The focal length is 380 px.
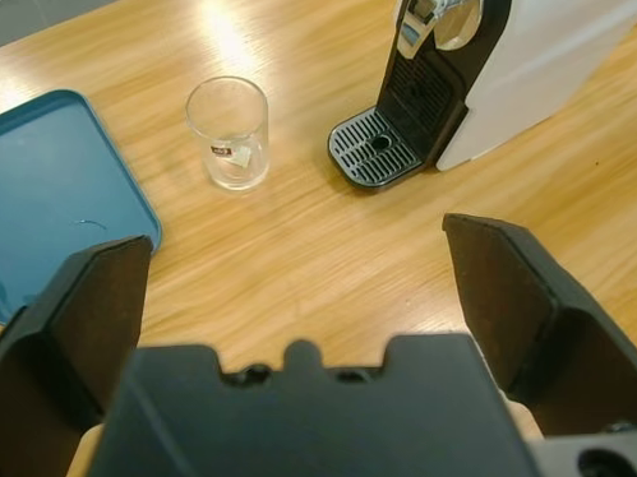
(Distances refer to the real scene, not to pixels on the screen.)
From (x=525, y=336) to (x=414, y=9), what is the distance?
0.260m

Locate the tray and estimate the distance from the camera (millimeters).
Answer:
(42, 195), 374 millimeters

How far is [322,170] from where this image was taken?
16.30 inches

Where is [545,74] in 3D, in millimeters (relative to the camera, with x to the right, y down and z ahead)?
(191, -138, 342)

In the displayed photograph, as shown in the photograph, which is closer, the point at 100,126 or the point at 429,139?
the point at 429,139

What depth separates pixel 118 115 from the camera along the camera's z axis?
421 millimetres

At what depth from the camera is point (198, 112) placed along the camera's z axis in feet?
1.165

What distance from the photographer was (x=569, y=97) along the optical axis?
17.19 inches

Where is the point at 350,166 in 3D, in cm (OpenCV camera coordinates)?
(3.2, -7.2, 38.9)

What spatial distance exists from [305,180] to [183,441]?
0.374 m

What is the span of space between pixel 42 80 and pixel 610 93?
2.212 feet

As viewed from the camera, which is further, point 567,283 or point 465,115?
point 465,115

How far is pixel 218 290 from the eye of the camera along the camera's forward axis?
0.352 metres

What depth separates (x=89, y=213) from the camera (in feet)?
1.213

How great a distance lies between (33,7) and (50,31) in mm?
1435

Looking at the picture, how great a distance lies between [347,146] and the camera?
0.398 metres

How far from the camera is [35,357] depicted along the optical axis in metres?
0.067

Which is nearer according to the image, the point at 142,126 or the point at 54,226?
the point at 54,226
